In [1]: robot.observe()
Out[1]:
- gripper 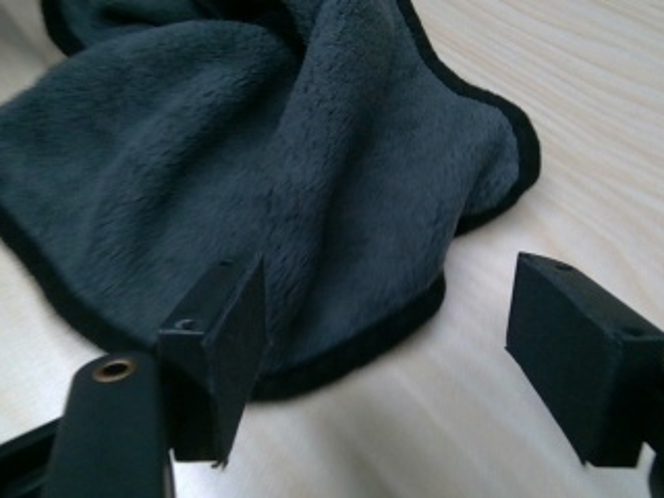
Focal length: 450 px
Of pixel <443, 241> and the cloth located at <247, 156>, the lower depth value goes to pixel <443, 241>.
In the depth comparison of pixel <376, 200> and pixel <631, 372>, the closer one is pixel <631, 372>.
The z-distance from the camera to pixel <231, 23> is 184 mm.
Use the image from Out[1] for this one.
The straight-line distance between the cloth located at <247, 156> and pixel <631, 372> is 147 mm.
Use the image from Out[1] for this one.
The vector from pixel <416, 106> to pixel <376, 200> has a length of 49 mm.
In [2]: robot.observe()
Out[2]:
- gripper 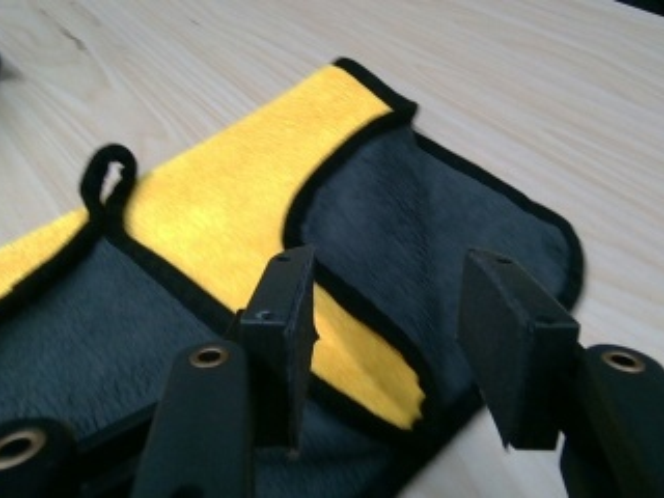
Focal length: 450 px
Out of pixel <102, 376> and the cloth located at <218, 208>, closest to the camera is pixel <102, 376>.
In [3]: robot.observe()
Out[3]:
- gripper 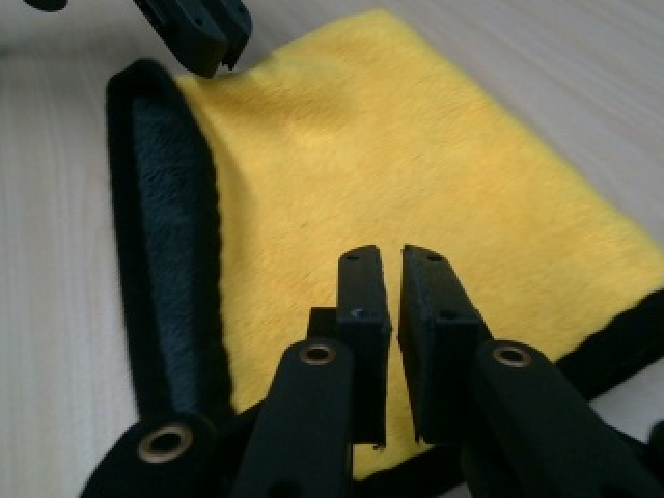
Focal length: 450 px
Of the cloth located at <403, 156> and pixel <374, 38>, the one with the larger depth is pixel <374, 38>.
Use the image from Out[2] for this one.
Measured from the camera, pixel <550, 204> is 225 mm away.
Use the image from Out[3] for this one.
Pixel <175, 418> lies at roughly 58 mm from the camera.
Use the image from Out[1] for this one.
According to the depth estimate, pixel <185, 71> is 179 mm from the camera.
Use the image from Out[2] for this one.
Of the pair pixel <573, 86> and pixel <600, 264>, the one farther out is pixel <573, 86>.
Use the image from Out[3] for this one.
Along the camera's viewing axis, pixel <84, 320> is 174 mm out.
